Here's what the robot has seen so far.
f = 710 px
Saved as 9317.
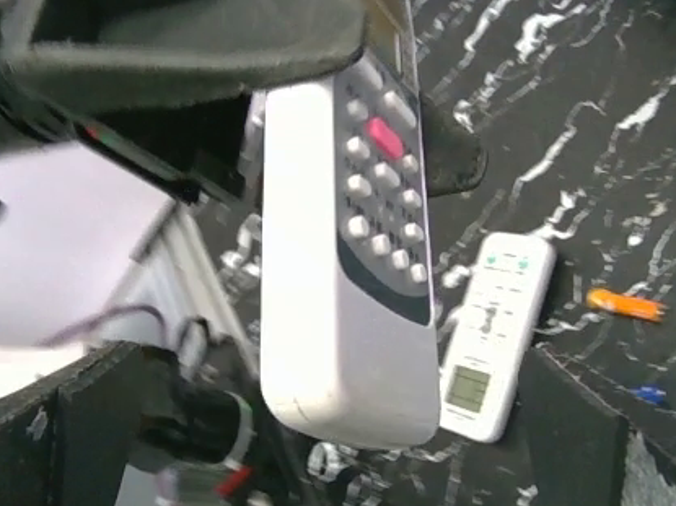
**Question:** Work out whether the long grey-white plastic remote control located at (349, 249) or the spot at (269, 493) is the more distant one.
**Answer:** The spot at (269, 493)

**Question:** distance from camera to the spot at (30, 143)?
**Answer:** 25.0 cm

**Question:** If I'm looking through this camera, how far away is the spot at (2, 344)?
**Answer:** 84.5 cm

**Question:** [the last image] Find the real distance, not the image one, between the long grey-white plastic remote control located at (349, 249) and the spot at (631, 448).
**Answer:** 6.4 cm

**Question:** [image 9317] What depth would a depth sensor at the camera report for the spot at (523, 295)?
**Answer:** 43.1 cm

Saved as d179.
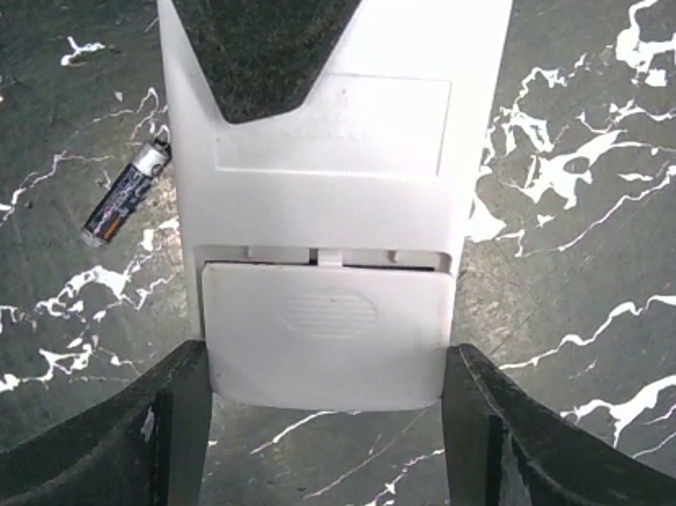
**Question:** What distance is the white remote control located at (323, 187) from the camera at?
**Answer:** 12.2 cm

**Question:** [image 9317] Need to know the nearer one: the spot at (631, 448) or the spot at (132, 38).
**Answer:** The spot at (631, 448)

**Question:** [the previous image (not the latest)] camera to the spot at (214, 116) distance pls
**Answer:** 22.2 cm

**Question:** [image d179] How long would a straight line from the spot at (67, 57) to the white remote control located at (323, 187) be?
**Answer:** 16.6 cm

